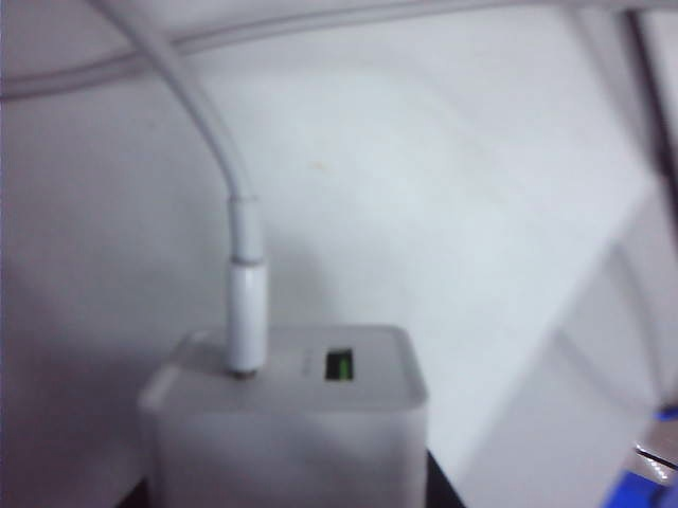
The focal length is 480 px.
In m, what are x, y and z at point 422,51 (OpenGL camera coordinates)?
(0.020, 0.056, -0.132)

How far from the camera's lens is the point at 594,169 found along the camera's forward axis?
0.515 feet

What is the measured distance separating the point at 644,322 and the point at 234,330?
0.576 feet

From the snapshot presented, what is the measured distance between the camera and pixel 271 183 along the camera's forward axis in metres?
0.119

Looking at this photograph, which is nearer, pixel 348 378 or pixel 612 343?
pixel 348 378

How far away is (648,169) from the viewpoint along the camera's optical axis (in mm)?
166

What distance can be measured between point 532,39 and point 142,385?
144mm

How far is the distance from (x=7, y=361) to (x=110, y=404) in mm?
23

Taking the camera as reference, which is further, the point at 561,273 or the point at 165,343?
the point at 561,273

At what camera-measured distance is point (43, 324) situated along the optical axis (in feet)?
0.338

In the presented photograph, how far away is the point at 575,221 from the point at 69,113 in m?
0.144

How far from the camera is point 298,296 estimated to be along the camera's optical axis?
0.123 meters

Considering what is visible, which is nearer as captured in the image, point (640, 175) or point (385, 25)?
point (385, 25)

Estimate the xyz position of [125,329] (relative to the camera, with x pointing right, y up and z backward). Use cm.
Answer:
(-5.0, -1.7, -10.9)

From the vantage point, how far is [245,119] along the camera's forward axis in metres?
0.116

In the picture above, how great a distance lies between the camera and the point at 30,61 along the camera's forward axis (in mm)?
99

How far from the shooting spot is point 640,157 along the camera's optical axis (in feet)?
0.539

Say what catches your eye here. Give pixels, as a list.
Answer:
- thin white Type-C charging cable [228,160]
